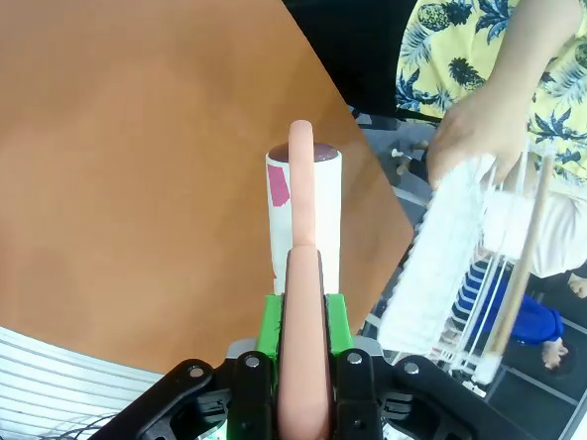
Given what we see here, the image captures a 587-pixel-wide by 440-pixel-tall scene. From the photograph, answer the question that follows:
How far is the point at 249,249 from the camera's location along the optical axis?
1.995 feet

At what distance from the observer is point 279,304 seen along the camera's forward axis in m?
0.142

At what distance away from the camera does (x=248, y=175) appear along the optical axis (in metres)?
0.551

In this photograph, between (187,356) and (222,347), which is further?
(222,347)

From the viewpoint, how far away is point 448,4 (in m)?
0.506

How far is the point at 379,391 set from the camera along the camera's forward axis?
0.334ft

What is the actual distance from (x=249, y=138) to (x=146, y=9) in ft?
0.798

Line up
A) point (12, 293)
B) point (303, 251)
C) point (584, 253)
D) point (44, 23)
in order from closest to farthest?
point (303, 251), point (44, 23), point (12, 293), point (584, 253)

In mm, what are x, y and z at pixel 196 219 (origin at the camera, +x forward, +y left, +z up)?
(512, 141, 1)

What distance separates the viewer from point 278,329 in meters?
0.128

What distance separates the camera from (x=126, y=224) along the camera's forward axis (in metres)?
0.433

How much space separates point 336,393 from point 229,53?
462mm

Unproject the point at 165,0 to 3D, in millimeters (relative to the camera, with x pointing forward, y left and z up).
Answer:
(359, 156, 264)

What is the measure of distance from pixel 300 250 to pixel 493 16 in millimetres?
571

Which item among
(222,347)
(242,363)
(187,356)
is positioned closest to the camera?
(242,363)

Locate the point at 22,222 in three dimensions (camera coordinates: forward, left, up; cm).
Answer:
(33.0, 31.1, -0.3)

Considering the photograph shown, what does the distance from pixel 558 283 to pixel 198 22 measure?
472.5cm

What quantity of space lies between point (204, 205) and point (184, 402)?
0.438m

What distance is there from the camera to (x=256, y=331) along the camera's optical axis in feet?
2.355

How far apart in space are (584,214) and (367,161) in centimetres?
178.0

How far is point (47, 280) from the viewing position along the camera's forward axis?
372mm

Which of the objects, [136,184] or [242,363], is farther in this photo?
[136,184]

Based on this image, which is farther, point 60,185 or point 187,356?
point 187,356
